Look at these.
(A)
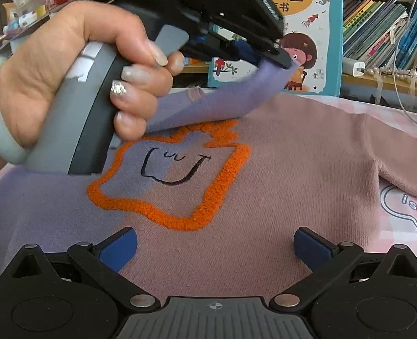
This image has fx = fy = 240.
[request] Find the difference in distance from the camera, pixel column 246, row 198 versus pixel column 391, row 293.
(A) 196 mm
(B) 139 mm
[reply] (B) 139 mm
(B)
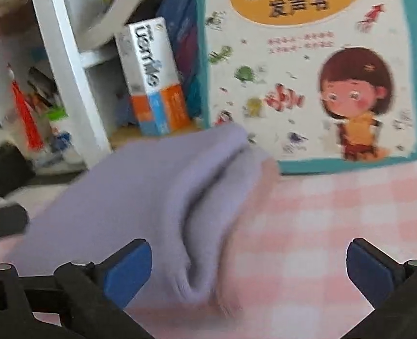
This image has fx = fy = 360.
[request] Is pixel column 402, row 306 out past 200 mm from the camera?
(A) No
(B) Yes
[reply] (A) No
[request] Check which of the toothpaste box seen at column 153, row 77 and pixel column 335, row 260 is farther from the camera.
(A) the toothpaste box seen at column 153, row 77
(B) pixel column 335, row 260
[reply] (A) the toothpaste box seen at column 153, row 77
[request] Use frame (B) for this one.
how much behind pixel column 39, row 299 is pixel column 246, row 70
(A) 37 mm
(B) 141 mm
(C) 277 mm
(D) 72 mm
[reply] (C) 277 mm
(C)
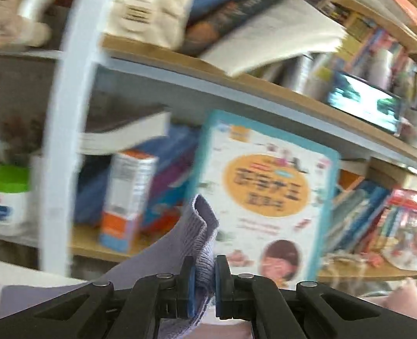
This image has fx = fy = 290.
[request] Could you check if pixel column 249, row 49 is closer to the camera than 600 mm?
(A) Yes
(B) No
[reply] (A) Yes
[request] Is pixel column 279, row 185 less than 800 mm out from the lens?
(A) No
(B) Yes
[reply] (B) Yes
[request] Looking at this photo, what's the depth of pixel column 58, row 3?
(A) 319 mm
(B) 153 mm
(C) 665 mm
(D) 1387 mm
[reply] (A) 319 mm
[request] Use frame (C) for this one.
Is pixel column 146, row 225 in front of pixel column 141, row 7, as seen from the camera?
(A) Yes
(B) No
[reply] (B) No
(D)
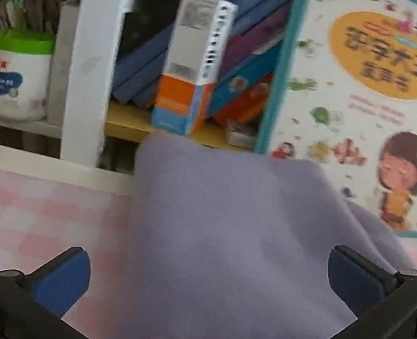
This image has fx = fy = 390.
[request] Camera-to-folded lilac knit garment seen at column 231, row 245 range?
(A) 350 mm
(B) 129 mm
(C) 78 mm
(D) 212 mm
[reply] (D) 212 mm
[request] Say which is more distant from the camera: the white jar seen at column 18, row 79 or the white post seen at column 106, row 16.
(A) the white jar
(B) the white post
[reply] (A) the white jar
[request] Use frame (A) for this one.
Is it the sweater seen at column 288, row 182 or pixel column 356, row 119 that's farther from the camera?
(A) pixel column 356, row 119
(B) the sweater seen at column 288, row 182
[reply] (A) pixel column 356, row 119
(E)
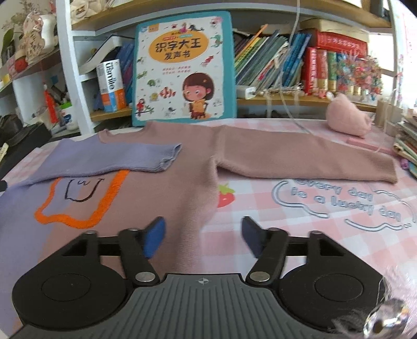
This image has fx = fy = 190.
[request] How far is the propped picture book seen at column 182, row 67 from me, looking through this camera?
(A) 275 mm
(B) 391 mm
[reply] (B) 391 mm
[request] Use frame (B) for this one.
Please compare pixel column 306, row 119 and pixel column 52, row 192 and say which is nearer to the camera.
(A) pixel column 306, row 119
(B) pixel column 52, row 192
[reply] (A) pixel column 306, row 119
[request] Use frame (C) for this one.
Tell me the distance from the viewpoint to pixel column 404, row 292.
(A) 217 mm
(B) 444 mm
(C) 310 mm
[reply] (B) 444 mm
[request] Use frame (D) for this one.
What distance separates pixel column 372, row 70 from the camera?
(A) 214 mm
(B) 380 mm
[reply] (B) 380 mm
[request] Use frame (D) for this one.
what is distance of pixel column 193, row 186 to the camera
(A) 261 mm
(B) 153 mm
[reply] (A) 261 mm
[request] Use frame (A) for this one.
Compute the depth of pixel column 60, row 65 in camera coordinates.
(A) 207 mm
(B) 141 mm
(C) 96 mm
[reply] (C) 96 mm
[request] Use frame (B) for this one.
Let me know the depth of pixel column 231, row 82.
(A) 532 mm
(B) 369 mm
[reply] (B) 369 mm
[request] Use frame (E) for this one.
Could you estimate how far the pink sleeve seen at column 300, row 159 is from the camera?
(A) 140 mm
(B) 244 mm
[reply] (B) 244 mm
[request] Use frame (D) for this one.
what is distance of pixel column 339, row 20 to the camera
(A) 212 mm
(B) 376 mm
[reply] (B) 376 mm
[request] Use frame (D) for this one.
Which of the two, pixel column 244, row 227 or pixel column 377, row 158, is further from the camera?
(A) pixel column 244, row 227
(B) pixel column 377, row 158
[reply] (B) pixel column 377, row 158
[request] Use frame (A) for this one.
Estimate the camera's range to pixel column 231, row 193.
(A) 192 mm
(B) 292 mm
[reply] (A) 192 mm
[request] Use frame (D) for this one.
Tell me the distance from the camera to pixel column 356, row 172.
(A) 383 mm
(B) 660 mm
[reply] (A) 383 mm
